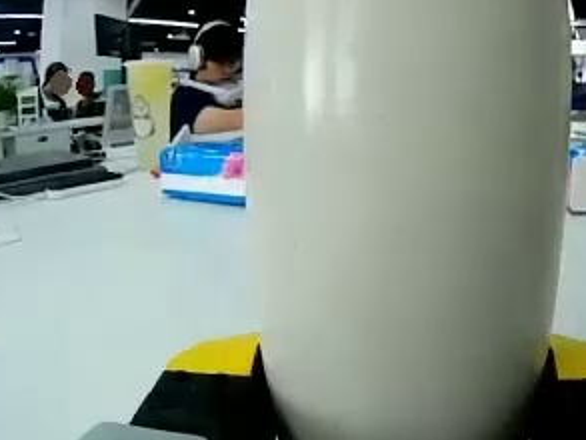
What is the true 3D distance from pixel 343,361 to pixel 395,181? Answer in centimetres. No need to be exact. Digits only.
4
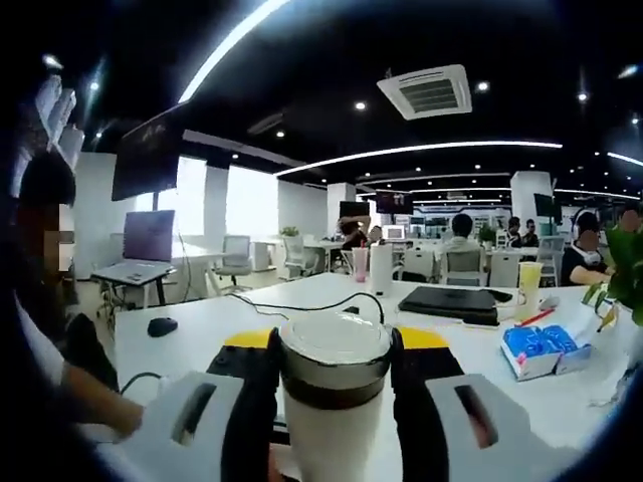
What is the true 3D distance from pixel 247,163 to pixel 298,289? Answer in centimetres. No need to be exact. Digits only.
507
